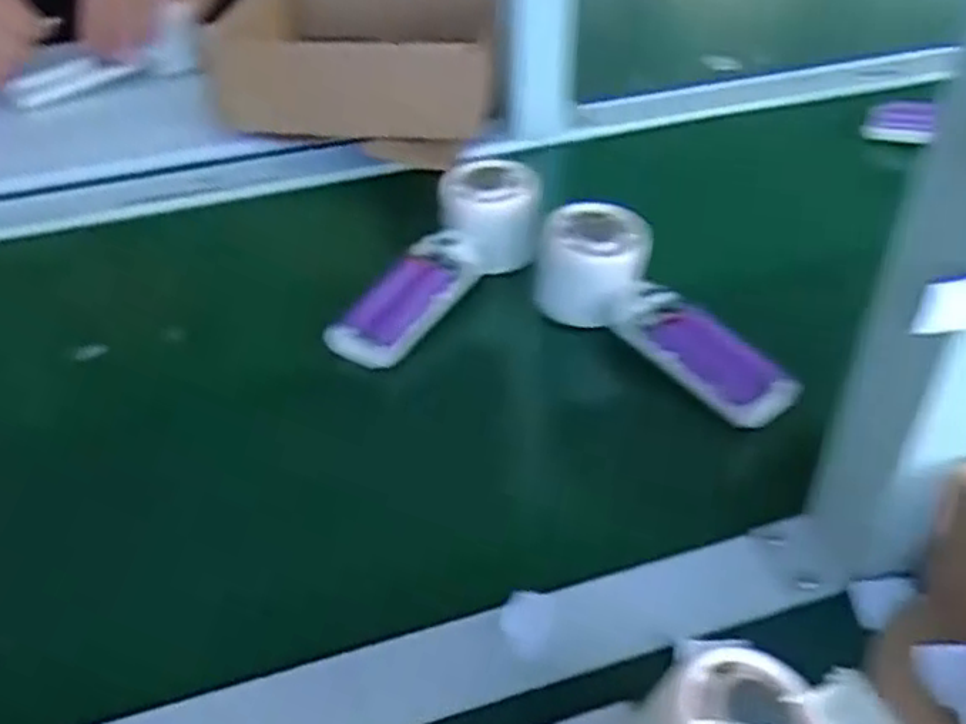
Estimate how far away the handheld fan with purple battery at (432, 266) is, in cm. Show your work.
Edges: (524, 163), (367, 368)
Physical span ≈ 15.9 cm
Span in the image = √((524 - 367)² + (368 - 163)²) = 258 px
Focal length ≈ 940 px
Depth = focal length × physical span / span in the image = 940 × 15.9 / 258 = 57.9 cm
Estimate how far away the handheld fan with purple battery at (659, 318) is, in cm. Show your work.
Edges: (541, 236), (802, 389)
Physical span ≈ 17.3 cm
Span in the image = √((802 - 541)² + (389 - 236)²) = 303 px
Depth = focal length × physical span / span in the image = 940 × 17.3 / 303 = 53.7 cm
